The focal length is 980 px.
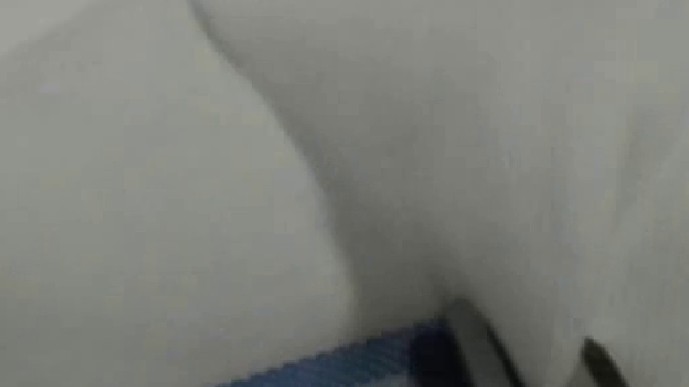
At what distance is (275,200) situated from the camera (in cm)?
16.0

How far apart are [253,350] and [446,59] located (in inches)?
2.23

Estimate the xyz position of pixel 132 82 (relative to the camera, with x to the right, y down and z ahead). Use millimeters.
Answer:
(-34, -18, 158)

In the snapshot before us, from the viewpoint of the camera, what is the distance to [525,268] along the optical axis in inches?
5.89

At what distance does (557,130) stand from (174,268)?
0.064 metres

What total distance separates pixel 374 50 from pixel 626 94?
0.040 metres

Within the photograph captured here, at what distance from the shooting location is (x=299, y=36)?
0.156m

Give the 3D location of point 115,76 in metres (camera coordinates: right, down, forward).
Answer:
(-0.037, -0.019, 0.157)

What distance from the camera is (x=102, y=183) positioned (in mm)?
156

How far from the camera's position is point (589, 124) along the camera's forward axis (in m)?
0.151

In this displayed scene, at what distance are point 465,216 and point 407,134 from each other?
16 millimetres

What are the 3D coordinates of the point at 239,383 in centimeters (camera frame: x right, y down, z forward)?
(-1.8, 3.2, 16.2)

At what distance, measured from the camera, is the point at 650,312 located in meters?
0.181

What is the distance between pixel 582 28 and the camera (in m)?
0.152

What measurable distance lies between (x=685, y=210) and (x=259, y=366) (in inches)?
3.30

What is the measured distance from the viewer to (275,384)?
0.531 ft

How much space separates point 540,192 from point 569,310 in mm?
18

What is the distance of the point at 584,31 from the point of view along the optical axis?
0.152 meters
